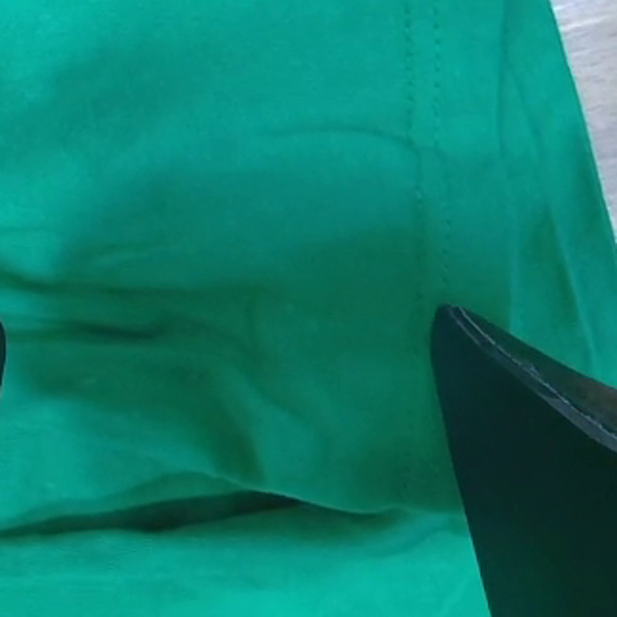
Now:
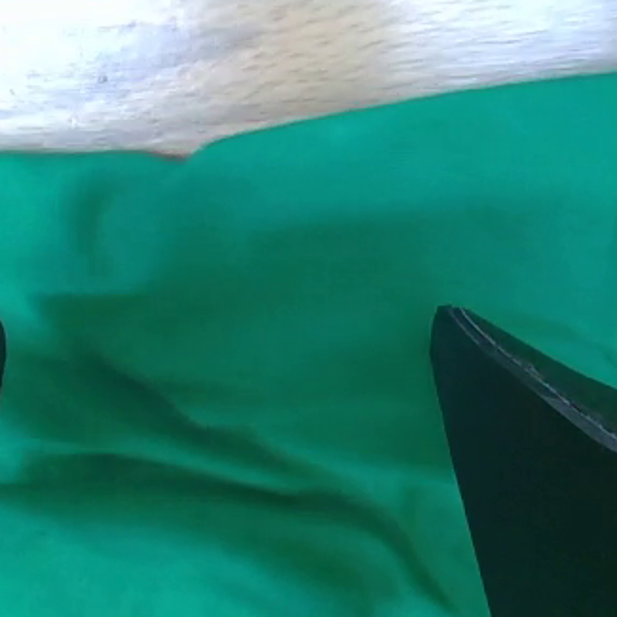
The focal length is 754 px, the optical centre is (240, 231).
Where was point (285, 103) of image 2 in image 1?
out of view
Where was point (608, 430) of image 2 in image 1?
on the gripper
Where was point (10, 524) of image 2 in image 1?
out of view
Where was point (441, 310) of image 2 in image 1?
on the gripper
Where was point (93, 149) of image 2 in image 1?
out of view
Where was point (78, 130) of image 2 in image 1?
out of view
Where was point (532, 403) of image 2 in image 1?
on the gripper
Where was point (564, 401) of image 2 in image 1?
on the gripper
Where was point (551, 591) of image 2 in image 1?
on the gripper
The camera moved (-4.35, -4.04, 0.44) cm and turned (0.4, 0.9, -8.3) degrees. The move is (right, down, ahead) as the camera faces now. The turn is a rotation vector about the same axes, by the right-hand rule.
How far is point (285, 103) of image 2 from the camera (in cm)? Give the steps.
In image 1: out of view, so can't triangulate
Depth ≈ 15.9 cm
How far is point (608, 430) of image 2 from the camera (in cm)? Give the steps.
In image 1: it moves with the camera, so can't triangulate
Depth ≈ 8.4 cm
